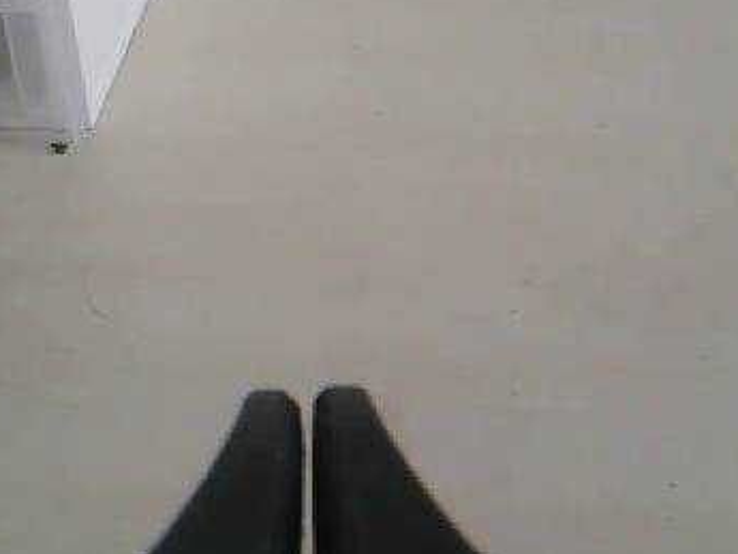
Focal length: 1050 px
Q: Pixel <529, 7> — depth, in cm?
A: It's roughly 58.4 cm from the lens.
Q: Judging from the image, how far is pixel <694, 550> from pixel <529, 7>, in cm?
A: That's roughly 34.8 cm.
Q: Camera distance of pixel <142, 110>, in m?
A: Roughly 0.503 m.
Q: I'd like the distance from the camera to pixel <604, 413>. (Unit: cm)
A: It's about 36.0 cm away.
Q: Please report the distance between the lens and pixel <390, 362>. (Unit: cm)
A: I'd estimate 37.6 cm.
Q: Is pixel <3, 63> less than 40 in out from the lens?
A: Yes.
